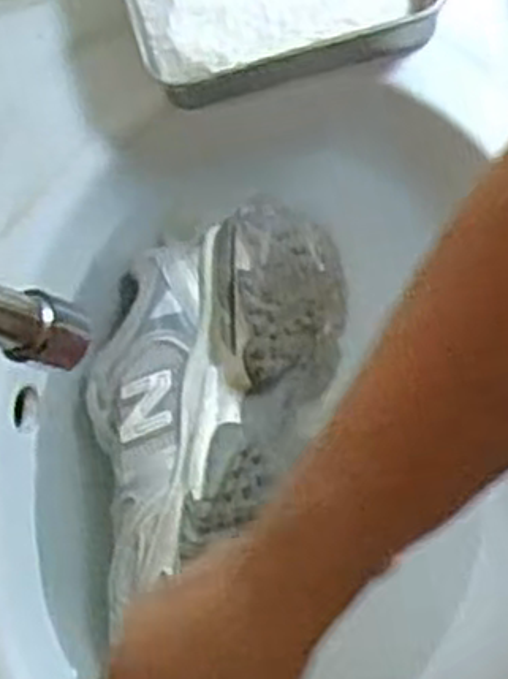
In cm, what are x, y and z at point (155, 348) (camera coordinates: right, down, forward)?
(-4.7, 0.5, 56.9)

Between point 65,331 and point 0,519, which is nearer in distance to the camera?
point 65,331

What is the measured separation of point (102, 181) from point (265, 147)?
0.274 ft

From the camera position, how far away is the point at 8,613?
55.4cm

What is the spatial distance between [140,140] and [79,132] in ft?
0.095

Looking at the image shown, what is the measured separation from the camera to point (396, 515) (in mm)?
364

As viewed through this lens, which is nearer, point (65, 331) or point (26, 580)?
point (65, 331)

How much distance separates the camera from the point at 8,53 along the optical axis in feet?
1.911

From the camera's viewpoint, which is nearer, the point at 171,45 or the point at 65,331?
the point at 65,331

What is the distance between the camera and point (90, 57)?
574 millimetres

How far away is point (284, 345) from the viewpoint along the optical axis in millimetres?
559

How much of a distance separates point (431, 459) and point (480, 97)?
253 millimetres

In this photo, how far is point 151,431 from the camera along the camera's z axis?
56.2cm

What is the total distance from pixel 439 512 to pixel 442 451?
0.071 ft

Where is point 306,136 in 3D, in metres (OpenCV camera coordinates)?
(0.027, -0.102, 0.583)

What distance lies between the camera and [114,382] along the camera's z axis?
56.9 centimetres

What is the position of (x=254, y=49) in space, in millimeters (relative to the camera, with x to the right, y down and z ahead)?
(0, -135, 539)

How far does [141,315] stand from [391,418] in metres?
0.245

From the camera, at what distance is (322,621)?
37.8cm

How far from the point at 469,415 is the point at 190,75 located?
0.257 meters

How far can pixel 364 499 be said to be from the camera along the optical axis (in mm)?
361
